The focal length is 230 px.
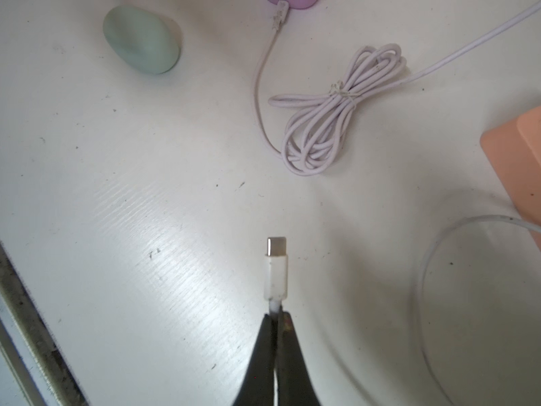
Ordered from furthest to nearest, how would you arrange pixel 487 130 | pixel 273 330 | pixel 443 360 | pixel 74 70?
pixel 74 70 → pixel 487 130 → pixel 443 360 → pixel 273 330

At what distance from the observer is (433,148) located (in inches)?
7.21

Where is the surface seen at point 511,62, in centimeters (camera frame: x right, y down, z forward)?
(20.8, -11.3, 19.1)

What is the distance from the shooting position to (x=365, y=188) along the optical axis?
0.182m

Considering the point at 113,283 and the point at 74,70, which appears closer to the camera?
the point at 113,283

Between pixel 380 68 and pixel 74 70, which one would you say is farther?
pixel 74 70

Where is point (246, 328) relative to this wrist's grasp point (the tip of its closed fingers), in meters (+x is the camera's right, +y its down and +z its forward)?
(-0.019, 0.038, 0.075)

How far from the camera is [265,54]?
0.202m

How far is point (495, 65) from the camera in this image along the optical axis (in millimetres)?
191

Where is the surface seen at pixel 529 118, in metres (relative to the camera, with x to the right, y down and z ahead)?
(0.174, -0.053, 0.150)

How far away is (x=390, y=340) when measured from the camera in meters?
0.166

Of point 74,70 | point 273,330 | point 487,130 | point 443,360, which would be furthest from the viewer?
point 74,70

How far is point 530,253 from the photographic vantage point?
168 mm

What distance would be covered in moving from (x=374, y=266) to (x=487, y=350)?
9.3 cm

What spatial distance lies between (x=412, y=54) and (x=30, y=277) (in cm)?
36.3

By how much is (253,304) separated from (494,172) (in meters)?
0.212

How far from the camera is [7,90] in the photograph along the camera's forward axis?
210 mm

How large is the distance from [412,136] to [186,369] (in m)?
0.244

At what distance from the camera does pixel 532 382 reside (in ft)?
0.517

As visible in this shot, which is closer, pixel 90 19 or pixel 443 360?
pixel 443 360

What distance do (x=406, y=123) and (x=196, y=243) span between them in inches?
7.67

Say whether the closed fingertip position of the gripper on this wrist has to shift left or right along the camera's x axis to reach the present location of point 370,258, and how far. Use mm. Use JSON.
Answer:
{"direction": "right", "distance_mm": 75}

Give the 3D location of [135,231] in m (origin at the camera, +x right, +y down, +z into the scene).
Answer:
(-0.109, 0.021, 0.185)

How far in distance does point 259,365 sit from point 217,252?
117 mm

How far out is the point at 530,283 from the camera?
166 mm

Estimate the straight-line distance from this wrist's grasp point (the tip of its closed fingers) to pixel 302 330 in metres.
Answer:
0.086

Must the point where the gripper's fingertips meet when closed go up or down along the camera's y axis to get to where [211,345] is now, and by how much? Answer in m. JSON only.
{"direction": "down", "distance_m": 0.049}
